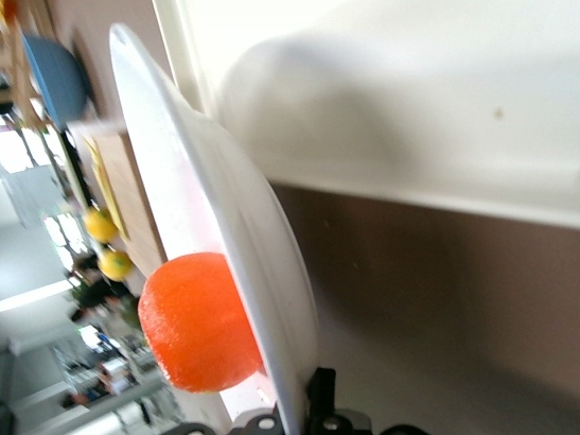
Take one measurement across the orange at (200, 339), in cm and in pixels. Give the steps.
Actual size ≈ 6.1 cm
Edges: (172, 260), (218, 389)
Size in the image = sqrt((218 - 172)^2 + (389 - 260)^2) = 137 px
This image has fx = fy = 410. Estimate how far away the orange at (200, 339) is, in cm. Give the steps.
Depth = focal length * actual size / size in the image = 410 * 6.1 / 137 = 18.3 cm
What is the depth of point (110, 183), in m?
0.665
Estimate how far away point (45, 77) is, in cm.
59.2
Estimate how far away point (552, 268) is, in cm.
10.9
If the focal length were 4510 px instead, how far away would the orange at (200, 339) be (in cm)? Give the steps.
Depth = focal length * actual size / size in the image = 4510 * 6.1 / 137 = 200.8 cm
